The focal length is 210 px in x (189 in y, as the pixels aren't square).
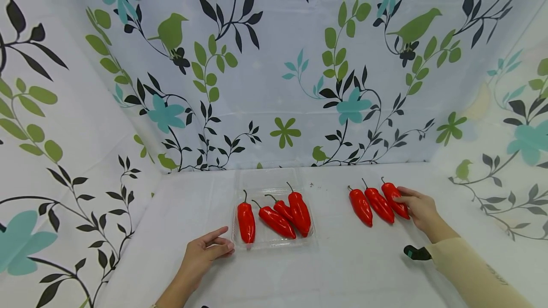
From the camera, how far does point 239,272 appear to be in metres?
0.480

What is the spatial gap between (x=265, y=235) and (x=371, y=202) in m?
0.333

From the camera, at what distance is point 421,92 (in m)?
0.599

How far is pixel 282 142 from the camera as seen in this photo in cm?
71.3

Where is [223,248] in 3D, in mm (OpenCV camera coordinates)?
(-120, 233, 454)

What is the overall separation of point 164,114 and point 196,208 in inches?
12.85

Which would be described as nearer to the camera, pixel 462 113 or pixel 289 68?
pixel 289 68

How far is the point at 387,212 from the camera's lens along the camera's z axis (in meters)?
0.585

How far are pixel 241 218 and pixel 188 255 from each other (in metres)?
0.159

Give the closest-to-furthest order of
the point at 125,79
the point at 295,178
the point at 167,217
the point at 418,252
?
the point at 418,252 < the point at 125,79 < the point at 167,217 < the point at 295,178

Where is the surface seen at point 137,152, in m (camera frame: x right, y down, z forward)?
(-0.406, -0.004, 0.596)

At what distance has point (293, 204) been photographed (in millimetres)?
566

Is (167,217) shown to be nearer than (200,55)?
No

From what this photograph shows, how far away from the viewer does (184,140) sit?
67.6 centimetres

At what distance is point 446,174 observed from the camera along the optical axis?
73.3cm

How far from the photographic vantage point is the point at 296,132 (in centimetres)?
68.5

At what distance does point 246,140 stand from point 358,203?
0.414 meters

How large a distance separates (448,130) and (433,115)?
0.108 meters

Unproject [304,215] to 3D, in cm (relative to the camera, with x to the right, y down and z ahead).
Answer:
(6.9, 17.9, 53.9)

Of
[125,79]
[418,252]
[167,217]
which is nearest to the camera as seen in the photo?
[418,252]

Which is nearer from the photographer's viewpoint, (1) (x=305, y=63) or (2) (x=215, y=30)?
(2) (x=215, y=30)

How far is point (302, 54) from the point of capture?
0.512 metres

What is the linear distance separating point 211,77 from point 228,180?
0.365 meters
